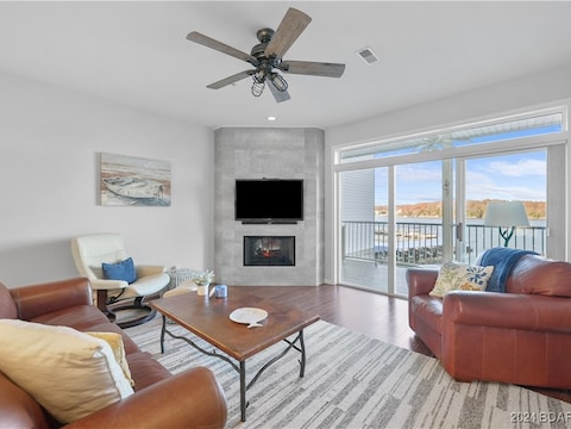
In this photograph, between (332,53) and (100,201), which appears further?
(100,201)

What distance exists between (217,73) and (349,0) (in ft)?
4.72

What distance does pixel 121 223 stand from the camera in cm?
369

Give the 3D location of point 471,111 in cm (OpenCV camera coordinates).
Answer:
(211, -118, 342)

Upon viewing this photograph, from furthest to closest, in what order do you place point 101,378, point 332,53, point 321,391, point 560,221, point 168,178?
point 168,178 → point 560,221 → point 332,53 → point 321,391 → point 101,378

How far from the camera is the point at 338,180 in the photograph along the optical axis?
15.8 ft

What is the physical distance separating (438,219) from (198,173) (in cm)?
351

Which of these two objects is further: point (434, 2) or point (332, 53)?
point (332, 53)

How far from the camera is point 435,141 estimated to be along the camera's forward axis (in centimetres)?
380

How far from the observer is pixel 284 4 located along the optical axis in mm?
1927

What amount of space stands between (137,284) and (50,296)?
976 mm

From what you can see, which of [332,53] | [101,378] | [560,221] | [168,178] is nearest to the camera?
[101,378]

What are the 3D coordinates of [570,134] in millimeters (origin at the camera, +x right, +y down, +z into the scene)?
(2703, -765, 2901)

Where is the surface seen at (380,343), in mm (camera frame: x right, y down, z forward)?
(832, 1150, 2628)

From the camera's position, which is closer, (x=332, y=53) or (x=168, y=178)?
(x=332, y=53)

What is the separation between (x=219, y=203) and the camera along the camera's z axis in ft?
15.5

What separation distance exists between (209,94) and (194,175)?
1.49 metres

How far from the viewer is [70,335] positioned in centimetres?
88

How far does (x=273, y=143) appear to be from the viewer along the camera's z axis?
15.4 feet

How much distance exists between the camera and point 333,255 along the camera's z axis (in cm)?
479

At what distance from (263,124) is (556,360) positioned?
408 centimetres

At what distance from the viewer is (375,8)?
6.57 ft

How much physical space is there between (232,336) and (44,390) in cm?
97
